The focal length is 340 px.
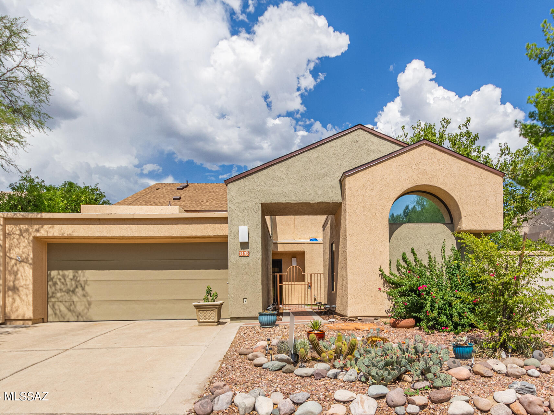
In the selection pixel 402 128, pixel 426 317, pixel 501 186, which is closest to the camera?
pixel 426 317

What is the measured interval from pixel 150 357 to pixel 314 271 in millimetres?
12465

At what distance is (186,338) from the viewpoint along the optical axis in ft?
27.0

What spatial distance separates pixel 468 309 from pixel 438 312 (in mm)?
759

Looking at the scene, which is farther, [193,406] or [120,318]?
[120,318]

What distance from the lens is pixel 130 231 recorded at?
428 inches

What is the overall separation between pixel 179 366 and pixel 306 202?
6063mm

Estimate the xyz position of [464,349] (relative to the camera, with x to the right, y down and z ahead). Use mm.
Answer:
(3235, 2463, 5862)

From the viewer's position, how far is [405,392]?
449cm

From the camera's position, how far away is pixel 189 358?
652 cm

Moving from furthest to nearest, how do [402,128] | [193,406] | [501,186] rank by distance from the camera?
[402,128] → [501,186] → [193,406]

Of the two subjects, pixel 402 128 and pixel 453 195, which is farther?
pixel 402 128

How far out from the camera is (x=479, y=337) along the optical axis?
7.33m

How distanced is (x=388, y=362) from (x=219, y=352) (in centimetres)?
340

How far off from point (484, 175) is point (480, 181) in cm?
21

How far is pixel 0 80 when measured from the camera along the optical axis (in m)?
11.6

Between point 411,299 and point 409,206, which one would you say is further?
point 409,206

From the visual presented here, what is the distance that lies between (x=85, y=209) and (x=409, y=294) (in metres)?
11.4

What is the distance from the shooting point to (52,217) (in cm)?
1074

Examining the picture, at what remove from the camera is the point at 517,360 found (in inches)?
215

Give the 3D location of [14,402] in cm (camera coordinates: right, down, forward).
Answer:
(-360, 267, 465)

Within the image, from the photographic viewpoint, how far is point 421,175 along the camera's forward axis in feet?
32.6

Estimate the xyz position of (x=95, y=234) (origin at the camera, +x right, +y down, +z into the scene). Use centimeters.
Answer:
(-579, 88, 1087)
